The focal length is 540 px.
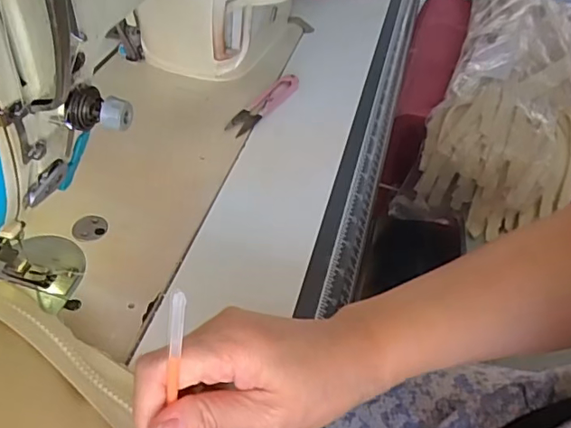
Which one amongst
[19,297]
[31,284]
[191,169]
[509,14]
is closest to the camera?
[19,297]

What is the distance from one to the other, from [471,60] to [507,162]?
20.6 centimetres

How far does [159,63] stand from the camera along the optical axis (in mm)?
527

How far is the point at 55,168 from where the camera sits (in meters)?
0.29

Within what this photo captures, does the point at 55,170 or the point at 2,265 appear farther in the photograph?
the point at 2,265

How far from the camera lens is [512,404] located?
44.8cm

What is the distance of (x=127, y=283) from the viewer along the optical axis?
0.35 metres

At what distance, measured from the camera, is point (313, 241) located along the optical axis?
1.253 ft

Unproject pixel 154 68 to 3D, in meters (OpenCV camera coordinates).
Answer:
(-0.133, -0.149, 0.531)

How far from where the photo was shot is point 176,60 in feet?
1.71

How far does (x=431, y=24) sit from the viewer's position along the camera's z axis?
3.282ft

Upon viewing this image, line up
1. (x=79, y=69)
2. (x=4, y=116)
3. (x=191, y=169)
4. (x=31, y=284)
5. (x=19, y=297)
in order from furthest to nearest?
1. (x=191, y=169)
2. (x=31, y=284)
3. (x=19, y=297)
4. (x=79, y=69)
5. (x=4, y=116)

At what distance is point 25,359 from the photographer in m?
0.27

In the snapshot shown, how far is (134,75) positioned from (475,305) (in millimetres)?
385

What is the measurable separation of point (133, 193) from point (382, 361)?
228mm

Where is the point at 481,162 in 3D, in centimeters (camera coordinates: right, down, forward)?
(26.6, -7.3, 76.1)

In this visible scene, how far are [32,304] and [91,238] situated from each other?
7.6 centimetres

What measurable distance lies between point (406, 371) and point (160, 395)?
4.98 inches

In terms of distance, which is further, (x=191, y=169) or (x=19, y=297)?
(x=191, y=169)

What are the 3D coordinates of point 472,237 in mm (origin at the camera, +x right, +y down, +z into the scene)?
(255, 31, 770)

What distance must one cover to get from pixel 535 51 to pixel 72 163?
81.0cm

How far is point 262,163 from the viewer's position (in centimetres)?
43.0
